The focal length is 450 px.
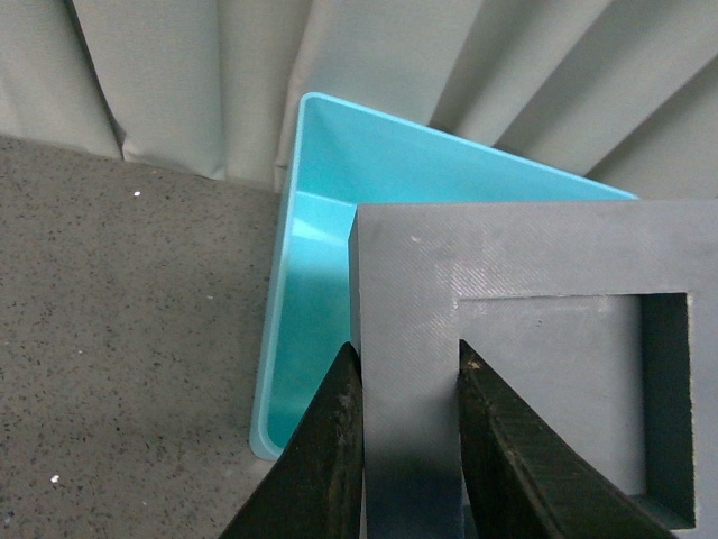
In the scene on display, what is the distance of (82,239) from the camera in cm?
31.2

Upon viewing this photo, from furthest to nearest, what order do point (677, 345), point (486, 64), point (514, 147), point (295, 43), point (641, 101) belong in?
point (514, 147)
point (641, 101)
point (486, 64)
point (295, 43)
point (677, 345)

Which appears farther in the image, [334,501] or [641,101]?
[641,101]

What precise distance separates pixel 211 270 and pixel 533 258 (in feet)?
0.929

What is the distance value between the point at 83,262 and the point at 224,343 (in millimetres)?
111

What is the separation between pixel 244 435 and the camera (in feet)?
0.951

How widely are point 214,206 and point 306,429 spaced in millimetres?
321

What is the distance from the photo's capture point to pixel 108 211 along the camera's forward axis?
1.079 feet

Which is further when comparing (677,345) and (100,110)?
(100,110)

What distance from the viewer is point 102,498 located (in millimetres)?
249

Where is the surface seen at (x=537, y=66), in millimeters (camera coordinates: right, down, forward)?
(117, -137, 290)

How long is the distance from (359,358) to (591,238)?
56 mm

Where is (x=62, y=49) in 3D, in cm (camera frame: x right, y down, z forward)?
(-18.0, -13.8, 26.9)

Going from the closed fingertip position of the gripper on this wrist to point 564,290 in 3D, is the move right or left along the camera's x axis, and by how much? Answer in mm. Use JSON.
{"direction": "right", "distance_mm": 34}

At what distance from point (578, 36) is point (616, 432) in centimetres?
25.3

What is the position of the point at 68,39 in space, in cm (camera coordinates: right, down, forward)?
(-17.3, -14.1, 26.5)

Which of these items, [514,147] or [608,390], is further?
[514,147]

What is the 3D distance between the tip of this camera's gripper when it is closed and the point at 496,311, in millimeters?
26

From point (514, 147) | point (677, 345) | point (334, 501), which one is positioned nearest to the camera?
point (334, 501)

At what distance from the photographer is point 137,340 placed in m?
0.294

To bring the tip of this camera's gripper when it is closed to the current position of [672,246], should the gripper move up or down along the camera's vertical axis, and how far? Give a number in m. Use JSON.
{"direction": "up", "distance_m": 0.025}

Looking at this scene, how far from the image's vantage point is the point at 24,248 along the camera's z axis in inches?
11.66

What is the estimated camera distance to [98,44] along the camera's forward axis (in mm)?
248

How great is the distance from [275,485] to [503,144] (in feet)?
1.241

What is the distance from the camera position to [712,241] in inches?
3.96

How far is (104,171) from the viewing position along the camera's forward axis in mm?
343

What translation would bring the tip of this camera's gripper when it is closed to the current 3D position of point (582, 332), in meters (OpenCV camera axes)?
(0.046, -0.004, 0.009)
